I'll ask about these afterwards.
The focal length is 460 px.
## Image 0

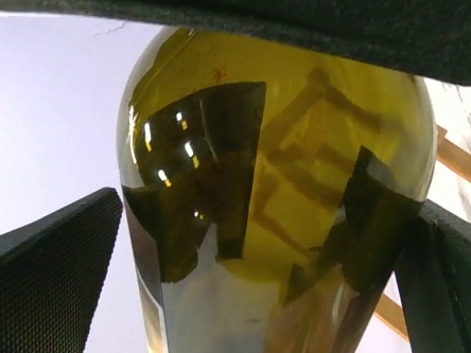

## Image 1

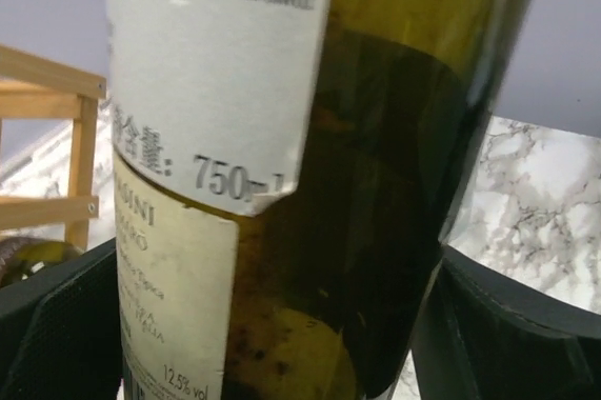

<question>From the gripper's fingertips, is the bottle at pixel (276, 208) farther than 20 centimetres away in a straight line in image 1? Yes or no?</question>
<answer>no</answer>
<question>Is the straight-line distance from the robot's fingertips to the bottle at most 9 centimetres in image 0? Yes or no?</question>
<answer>yes</answer>
